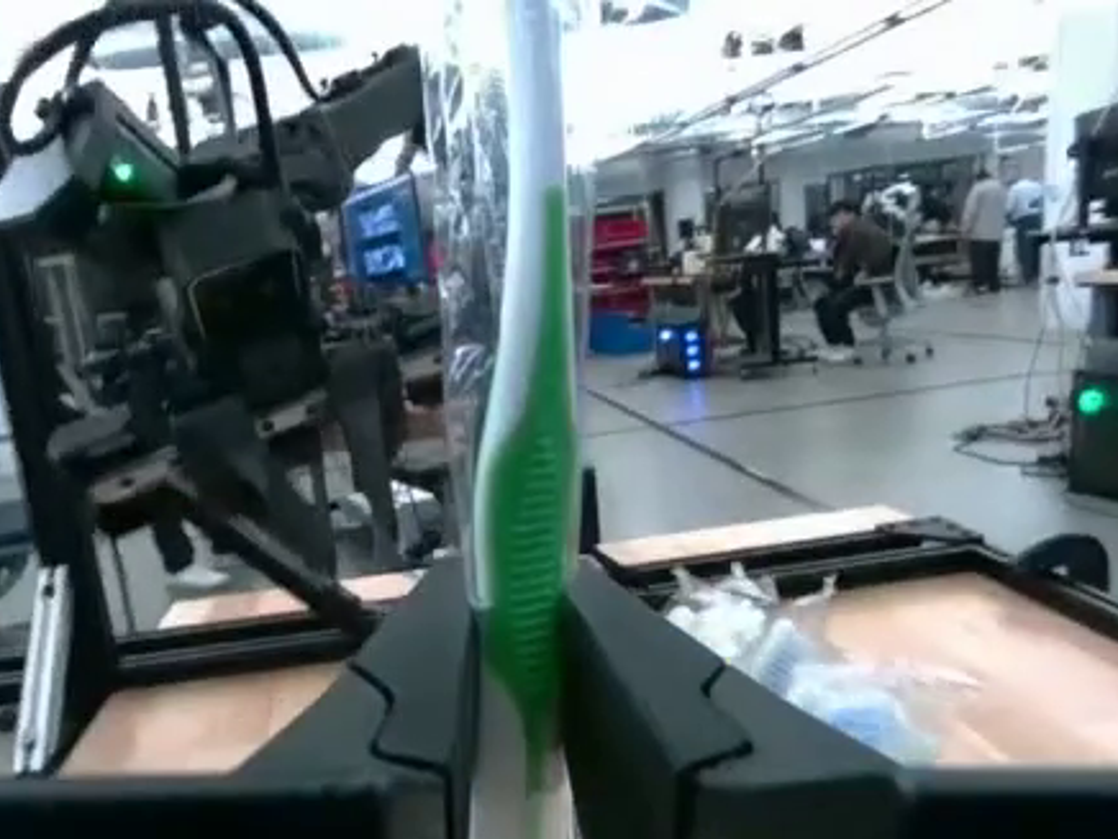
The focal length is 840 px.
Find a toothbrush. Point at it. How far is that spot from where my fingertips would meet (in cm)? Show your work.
Where the fingertips would meet: pixel (520, 598), depth ≈ 10.9 cm
Toothbrush: pixel (526, 491), depth ≈ 9.1 cm
Ahead = object depth − fingertip depth = 9.1 − 10.9 = -1.8 cm
Right of the fingertips ≈ -0.1 cm
Down from the fingertips ≈ -1.5 cm
Straight-line distance = √(ahead² + right² + down²) = √((-1.8)² + (-0.1)² + (-1.5)²) = 2.3 cm
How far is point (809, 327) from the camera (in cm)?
585.9
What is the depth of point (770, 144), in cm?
563.1
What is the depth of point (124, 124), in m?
0.340
